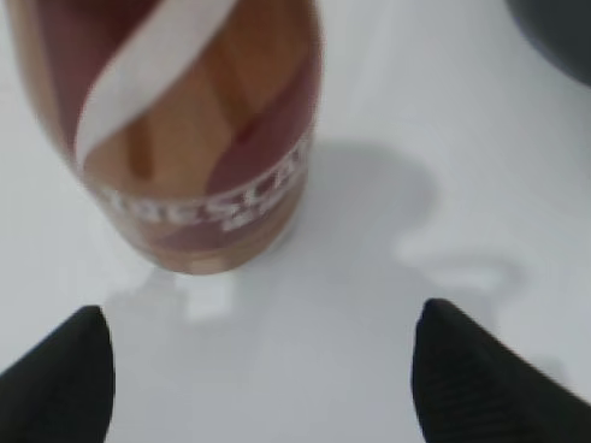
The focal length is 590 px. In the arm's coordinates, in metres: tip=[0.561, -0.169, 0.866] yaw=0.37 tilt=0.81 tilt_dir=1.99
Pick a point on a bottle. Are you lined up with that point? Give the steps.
Bottle: pixel (586, 10)
Where the gripper would land if lowered vertically: (269, 365)
Offset right in the image ≈ 0.093 m
Offset up in the image ≈ 0.099 m
Image right, in the arm's axes = (cos(yaw), sin(yaw)) = (cos(0.37), sin(0.37)) = (0.932, 0.362)
Image up, in the arm's axes = (-sin(yaw), cos(yaw)) = (-0.362, 0.932)
Move = offset right × image right + offset up × image up = 0.093 × (0.932, 0.362) + 0.099 × (-0.362, 0.932) = (0.051, 0.126) m
Goal = tip + move = (0.561, -0.169) + (0.051, 0.126) = (0.612, -0.043) m
Distance to move = √(0.051² + 0.126²) = 0.136 m
Lined up (within 0.02 m)? 0.136 ≥ 0.02, so no
